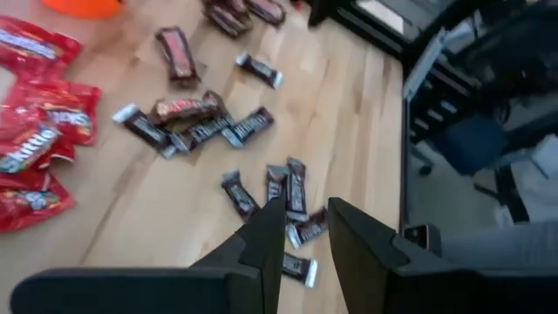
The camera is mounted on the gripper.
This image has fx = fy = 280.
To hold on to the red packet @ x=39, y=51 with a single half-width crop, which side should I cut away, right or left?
right
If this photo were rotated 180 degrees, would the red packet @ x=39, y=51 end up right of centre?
yes
